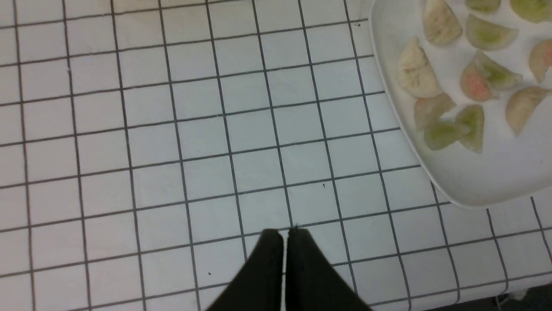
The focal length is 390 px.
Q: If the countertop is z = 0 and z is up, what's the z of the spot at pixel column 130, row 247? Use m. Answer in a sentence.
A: The spot at pixel column 130, row 247 is 0.000 meters above the countertop.
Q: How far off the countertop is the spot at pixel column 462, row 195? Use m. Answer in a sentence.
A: Measured up from the countertop, the spot at pixel column 462, row 195 is at 0.016 meters.
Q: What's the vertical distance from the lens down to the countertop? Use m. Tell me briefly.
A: The lens's height over the countertop is 0.371 meters.
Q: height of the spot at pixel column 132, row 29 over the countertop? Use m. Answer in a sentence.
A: The spot at pixel column 132, row 29 is 0.000 meters above the countertop.
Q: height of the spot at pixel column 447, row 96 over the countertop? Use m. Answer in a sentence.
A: Relative to the countertop, the height of the spot at pixel column 447, row 96 is 0.019 meters.
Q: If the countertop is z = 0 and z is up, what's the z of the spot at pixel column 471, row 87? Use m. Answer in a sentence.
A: Measured up from the countertop, the spot at pixel column 471, row 87 is at 0.022 meters.
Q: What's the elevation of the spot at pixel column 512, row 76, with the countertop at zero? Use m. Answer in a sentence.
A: The spot at pixel column 512, row 76 is 0.020 meters above the countertop.
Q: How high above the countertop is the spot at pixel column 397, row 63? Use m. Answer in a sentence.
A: Relative to the countertop, the height of the spot at pixel column 397, row 63 is 0.018 meters.
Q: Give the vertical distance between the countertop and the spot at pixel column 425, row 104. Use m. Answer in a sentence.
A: Measured up from the countertop, the spot at pixel column 425, row 104 is at 0.020 meters.
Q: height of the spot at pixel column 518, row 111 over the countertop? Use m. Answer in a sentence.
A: Measured up from the countertop, the spot at pixel column 518, row 111 is at 0.021 meters.
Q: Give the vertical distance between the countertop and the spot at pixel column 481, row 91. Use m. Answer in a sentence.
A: Measured up from the countertop, the spot at pixel column 481, row 91 is at 0.023 meters.
